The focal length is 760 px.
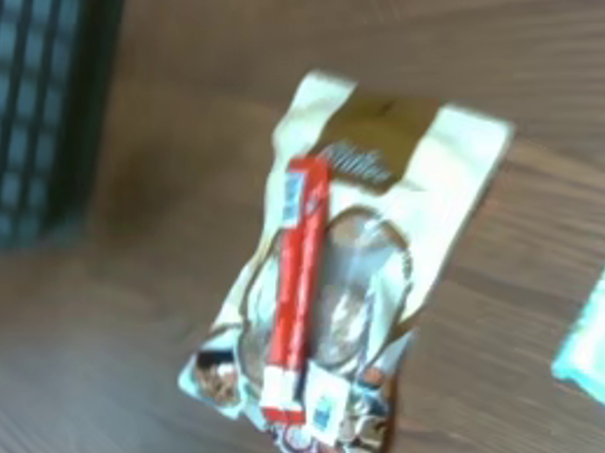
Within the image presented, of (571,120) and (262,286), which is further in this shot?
(262,286)

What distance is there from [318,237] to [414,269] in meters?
0.063

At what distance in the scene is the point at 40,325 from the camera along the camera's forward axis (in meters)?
0.702

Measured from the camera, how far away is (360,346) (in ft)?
1.386

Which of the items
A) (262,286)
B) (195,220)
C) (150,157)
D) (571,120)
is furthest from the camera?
(150,157)

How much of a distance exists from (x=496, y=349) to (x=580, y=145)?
0.112m

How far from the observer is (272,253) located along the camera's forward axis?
0.490 m

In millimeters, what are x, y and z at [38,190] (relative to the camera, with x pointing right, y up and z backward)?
(-206, 27, -617)

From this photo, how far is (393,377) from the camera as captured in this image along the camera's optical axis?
43.2 cm

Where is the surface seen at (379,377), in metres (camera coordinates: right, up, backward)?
(0.044, -0.085, -0.420)

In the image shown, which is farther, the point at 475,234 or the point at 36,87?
the point at 36,87

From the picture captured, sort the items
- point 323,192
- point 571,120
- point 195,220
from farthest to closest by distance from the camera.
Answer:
1. point 195,220
2. point 323,192
3. point 571,120

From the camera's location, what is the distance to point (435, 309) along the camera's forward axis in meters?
0.420

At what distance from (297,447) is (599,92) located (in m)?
0.256

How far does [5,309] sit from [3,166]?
0.209 metres

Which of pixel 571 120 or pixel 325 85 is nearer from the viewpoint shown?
pixel 571 120

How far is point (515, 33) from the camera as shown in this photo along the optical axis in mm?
406

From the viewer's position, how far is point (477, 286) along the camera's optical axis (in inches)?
15.87

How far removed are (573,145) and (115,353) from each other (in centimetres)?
40.3

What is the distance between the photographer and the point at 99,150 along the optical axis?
66.3 cm

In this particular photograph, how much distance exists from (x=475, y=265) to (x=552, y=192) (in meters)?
0.057

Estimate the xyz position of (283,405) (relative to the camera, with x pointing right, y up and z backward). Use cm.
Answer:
(-1.0, -10.7, -44.7)

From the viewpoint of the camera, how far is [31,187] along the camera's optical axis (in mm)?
614
